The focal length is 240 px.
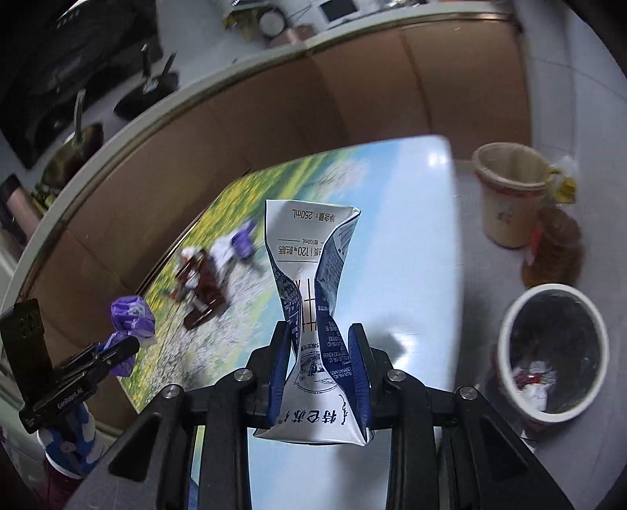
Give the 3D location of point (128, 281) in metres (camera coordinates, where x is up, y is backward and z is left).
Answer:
(-0.040, -0.544, 0.557)

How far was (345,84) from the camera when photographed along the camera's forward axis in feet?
2.872

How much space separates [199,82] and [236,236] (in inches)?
24.49

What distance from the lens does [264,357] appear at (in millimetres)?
89

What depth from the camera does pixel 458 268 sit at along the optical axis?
197 mm

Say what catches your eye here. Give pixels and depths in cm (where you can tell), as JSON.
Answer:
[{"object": "amber bottle", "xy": [557, 247]}, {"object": "black liner", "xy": [553, 349]}, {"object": "beige bucket", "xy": [510, 188], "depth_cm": 46.5}]

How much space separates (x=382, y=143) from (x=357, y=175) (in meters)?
0.117

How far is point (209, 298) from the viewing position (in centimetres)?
29.0

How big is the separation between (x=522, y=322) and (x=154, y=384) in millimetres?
626

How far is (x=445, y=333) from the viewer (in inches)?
6.60

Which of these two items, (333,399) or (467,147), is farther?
(467,147)

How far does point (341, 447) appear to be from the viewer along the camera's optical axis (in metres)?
0.144

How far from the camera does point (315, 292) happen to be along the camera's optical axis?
0.371 ft

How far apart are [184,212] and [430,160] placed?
26.27 inches

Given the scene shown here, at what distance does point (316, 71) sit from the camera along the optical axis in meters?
0.865

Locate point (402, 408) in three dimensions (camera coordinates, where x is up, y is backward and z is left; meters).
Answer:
(-0.043, -0.062, -0.026)

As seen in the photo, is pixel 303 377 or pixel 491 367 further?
pixel 491 367

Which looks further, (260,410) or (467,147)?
(467,147)
